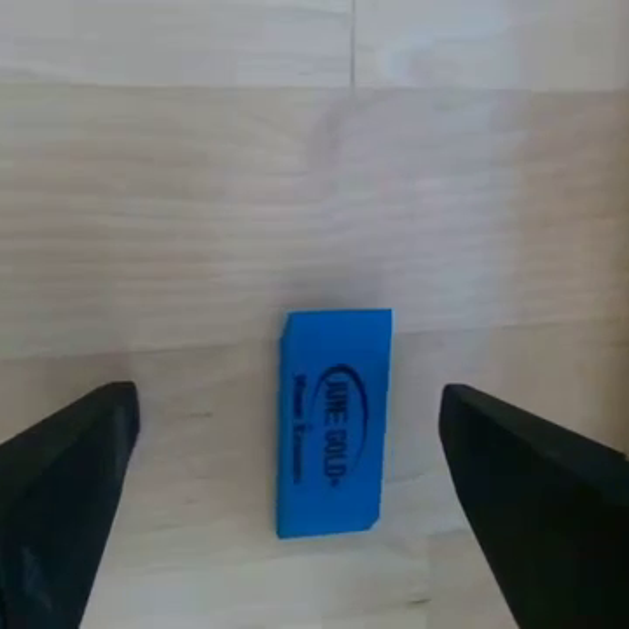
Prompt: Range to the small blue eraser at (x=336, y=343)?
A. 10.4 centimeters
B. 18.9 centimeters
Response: A

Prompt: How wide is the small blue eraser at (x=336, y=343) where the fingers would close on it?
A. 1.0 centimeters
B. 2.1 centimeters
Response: B

